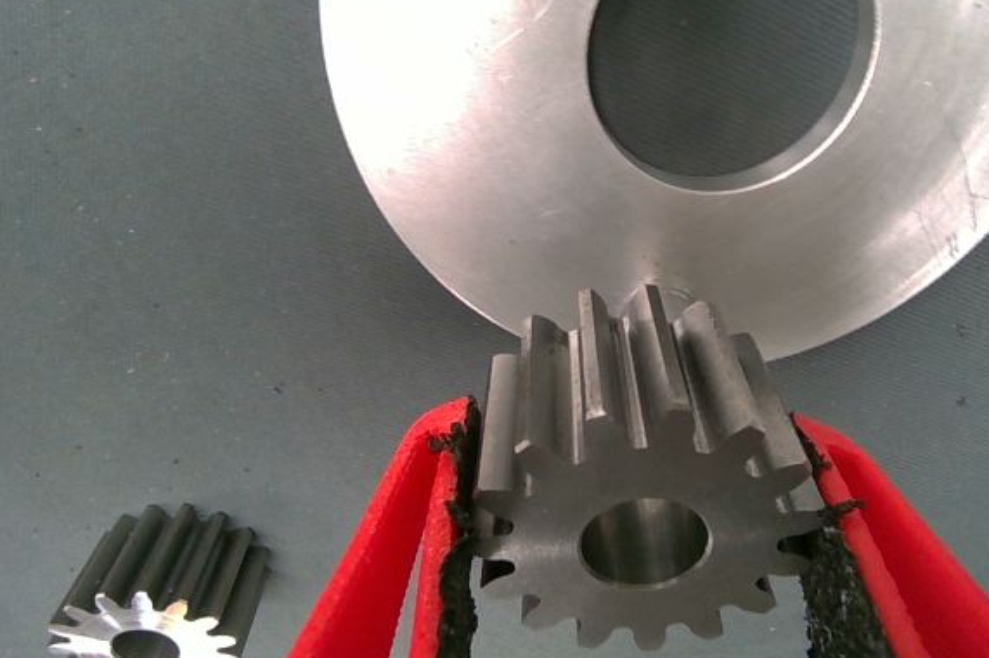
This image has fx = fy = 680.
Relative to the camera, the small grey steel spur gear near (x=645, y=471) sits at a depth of 7.4 centimeters.
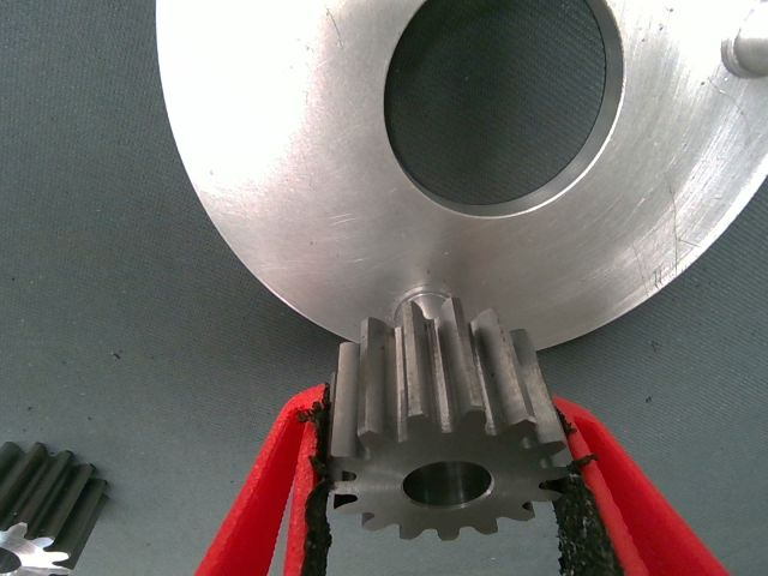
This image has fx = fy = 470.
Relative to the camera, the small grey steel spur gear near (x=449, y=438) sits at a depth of 7.2 centimeters.
